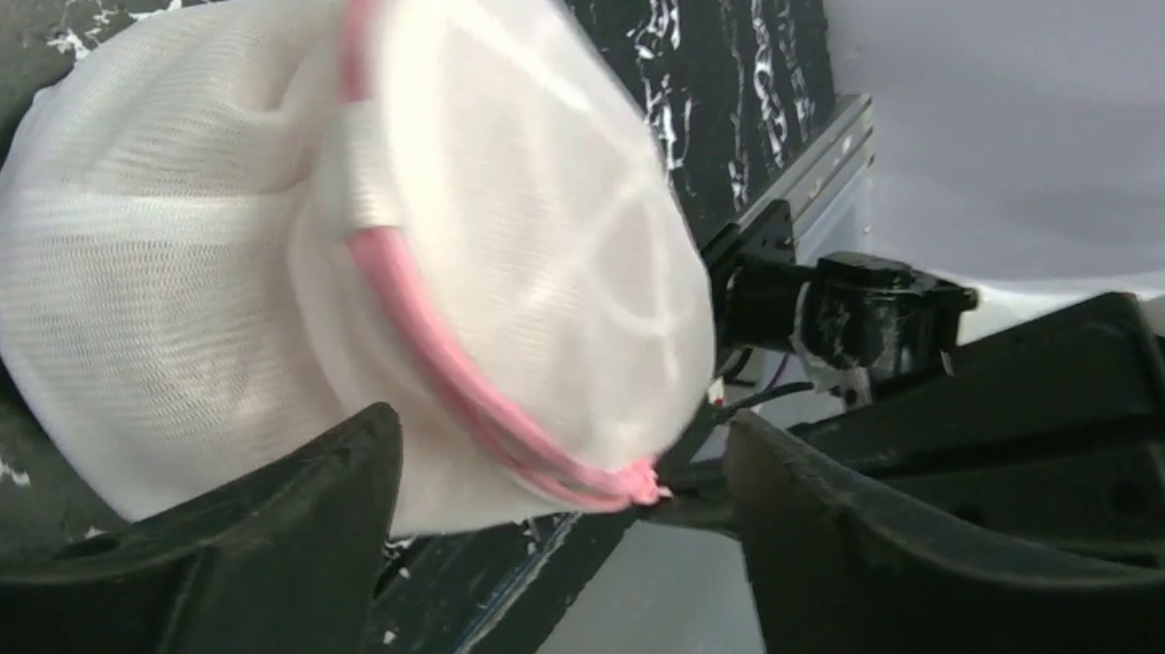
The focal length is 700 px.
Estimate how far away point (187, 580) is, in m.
0.067
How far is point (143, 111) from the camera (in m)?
0.164
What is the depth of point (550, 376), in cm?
15.3
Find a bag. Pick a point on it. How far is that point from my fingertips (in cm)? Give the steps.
Where the fingertips would meet: at (559, 415), depth ≈ 14.9 cm
Bag: at (335, 214), depth ≈ 13.0 cm
Forward = object depth − fingertip depth = 13.0 − 14.9 = -1.9 cm
Right of the fingertips ≈ -4.2 cm
Down from the fingertips ≈ -4.0 cm
Total distance = √(forward² + right² + down²) = √((-1.9)² + (-4.2)² + (-4.0)²) = 6.1 cm
